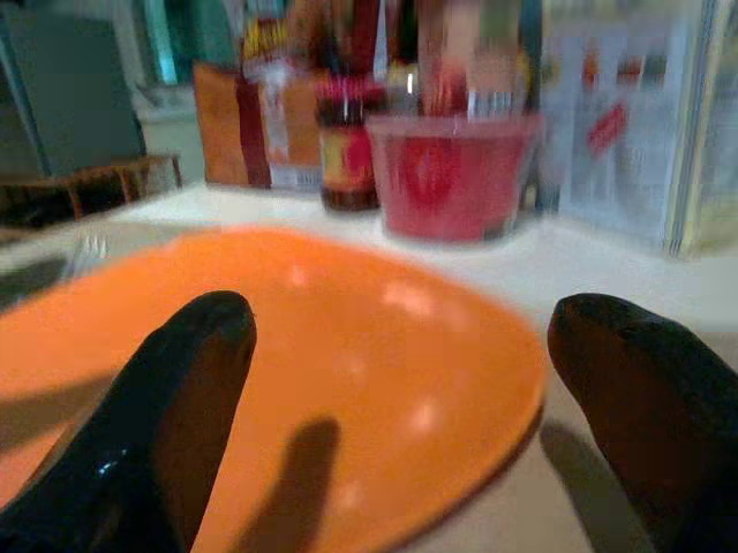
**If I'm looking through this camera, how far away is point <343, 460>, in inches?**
Its depth is about 5.3 inches.

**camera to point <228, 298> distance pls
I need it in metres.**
It's about 0.090 metres away.

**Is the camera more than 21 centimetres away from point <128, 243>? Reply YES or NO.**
YES

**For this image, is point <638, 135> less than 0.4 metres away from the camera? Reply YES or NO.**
YES

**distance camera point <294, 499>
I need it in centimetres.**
12.2 centimetres, roughly.

